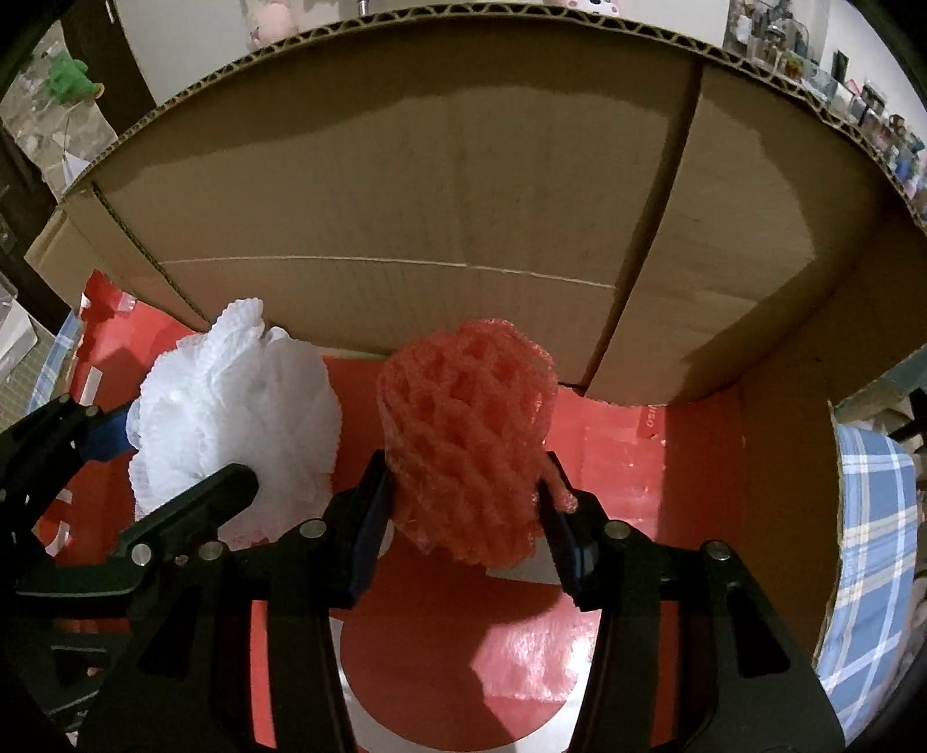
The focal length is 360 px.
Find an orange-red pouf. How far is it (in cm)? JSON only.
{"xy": [464, 401], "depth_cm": 9.7}
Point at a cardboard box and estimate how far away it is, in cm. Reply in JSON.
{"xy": [613, 186], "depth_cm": 6.9}
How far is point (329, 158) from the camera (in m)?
0.077
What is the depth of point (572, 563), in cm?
6.9
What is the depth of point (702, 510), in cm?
11.5
